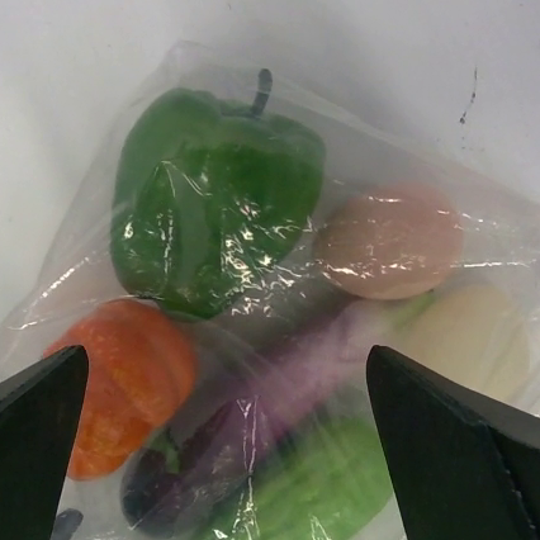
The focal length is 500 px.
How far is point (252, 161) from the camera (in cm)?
16.4
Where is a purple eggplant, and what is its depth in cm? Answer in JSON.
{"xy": [264, 397], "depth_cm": 21.1}
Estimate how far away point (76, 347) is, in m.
0.14
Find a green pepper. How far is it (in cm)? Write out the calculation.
Position in the image: (213, 194)
Endpoints: (142, 115), (269, 271)
Span in the image = √((269 − 142)² + (271 − 115)²) = 201 px
Actual span ≈ 7.1 cm
Depth = focal length × actual span ÷ span in the image = 500 × 7.1 ÷ 201 = 17.7 cm
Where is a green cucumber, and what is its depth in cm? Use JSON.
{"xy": [295, 505], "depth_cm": 20.5}
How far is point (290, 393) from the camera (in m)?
0.21
